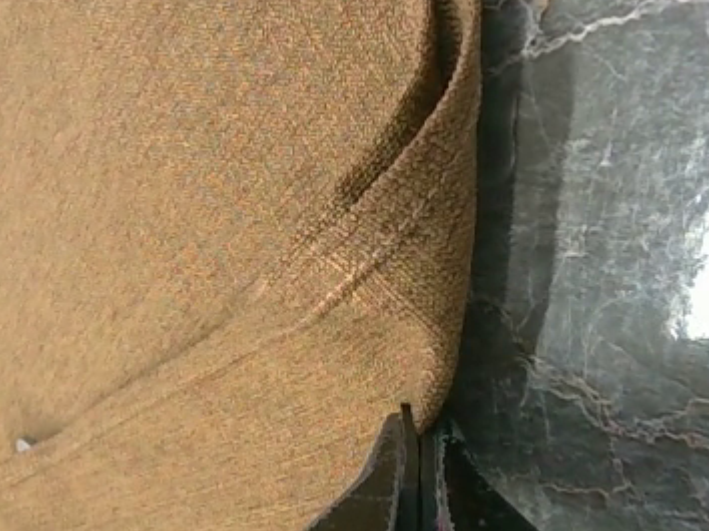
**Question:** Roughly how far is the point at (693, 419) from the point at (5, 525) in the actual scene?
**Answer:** 32.8 cm

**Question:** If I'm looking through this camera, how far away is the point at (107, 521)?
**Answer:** 27.5 cm

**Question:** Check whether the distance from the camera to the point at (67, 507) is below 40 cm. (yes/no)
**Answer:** yes

